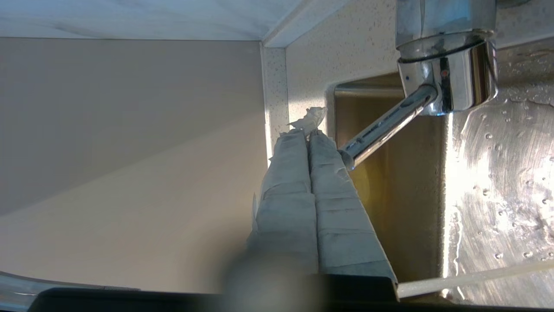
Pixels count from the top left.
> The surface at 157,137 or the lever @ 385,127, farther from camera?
The surface at 157,137.
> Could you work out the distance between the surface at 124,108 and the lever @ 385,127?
Around 493 mm.
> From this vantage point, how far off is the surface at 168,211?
Around 542 mm.
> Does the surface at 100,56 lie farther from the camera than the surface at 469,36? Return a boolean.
True
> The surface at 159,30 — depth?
Around 448 mm.
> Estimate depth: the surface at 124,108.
Around 498 mm.
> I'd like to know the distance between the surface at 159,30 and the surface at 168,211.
Around 325 mm.
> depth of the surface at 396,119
Around 141 mm.
